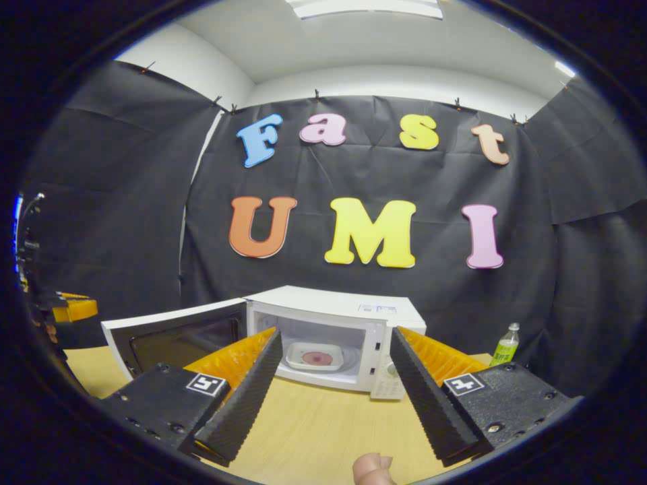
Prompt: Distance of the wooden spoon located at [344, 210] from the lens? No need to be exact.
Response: Not visible

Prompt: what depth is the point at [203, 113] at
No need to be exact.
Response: About 0.88 m

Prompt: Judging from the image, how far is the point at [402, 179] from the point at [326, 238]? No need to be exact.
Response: About 0.40 m

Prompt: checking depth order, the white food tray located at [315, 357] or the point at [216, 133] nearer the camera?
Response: The white food tray located at [315, 357]

